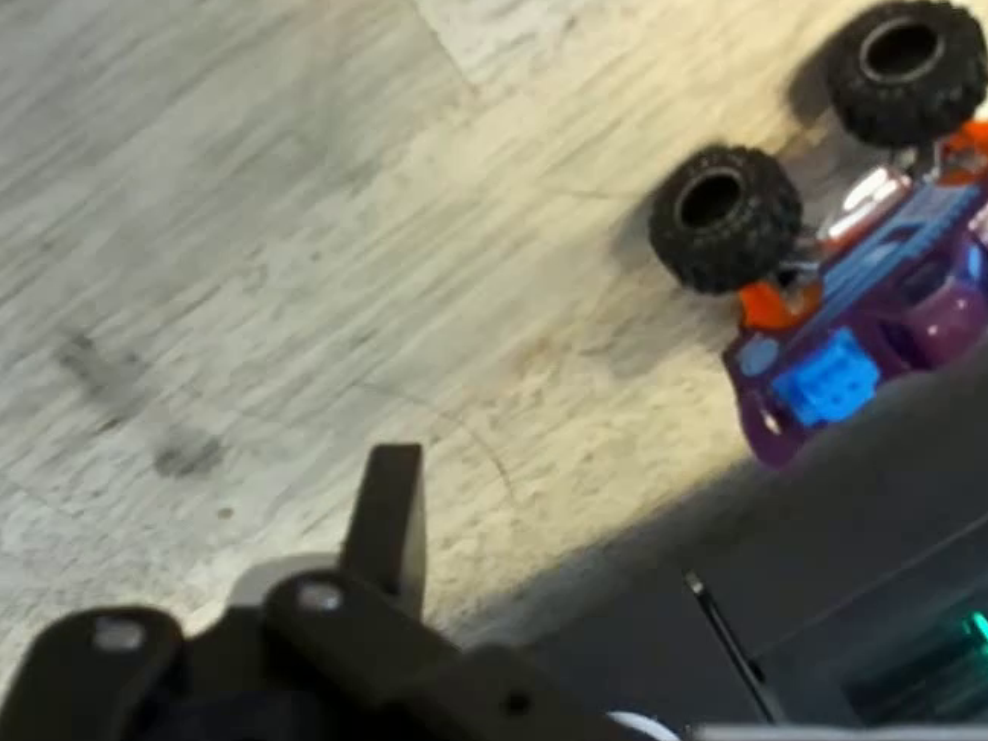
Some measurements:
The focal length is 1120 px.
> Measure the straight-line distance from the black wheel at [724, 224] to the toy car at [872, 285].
0.029 m.
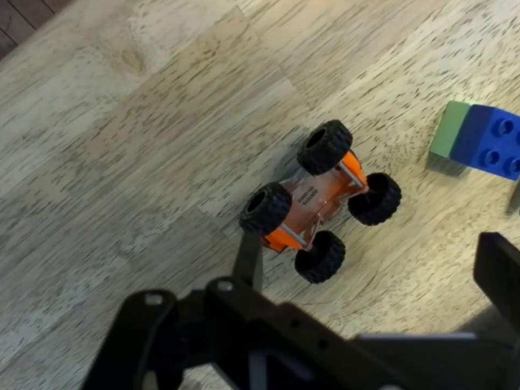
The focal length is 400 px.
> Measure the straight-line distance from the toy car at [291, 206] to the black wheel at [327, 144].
0.033 m.
